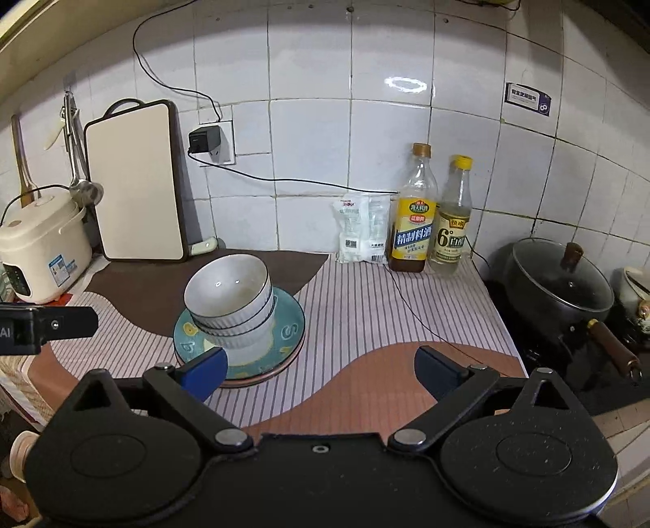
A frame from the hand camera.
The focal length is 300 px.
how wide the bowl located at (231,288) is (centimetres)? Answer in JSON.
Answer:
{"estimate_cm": 11.6}
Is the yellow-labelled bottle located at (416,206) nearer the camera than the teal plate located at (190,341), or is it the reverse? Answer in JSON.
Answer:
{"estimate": "teal plate"}
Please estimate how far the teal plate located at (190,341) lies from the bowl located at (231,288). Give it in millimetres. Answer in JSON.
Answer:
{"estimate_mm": 109}
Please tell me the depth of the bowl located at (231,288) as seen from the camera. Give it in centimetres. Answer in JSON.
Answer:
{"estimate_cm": 41.4}
